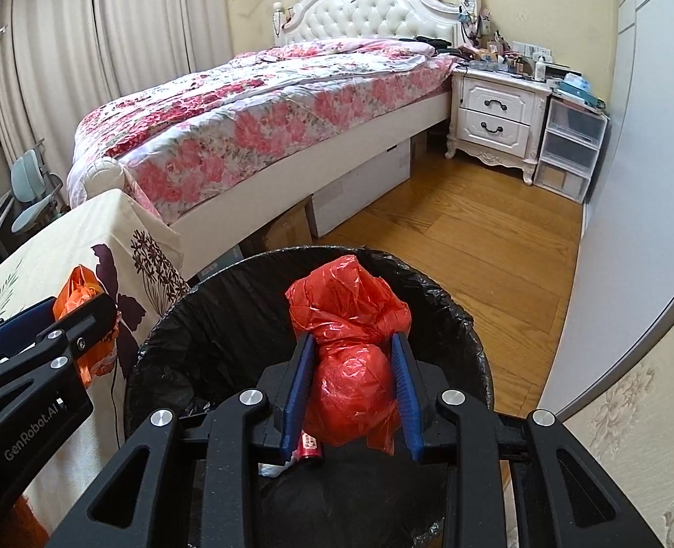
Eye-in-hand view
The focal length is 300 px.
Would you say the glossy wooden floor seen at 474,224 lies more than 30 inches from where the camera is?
yes
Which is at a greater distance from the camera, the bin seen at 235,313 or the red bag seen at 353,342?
the bin
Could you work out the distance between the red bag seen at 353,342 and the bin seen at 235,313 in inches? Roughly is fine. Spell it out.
eight inches
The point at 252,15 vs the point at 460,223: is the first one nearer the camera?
no
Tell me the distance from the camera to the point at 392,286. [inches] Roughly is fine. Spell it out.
ten inches
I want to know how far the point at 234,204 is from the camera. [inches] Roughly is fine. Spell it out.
thirty inches
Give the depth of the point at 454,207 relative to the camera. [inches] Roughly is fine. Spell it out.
fifty inches
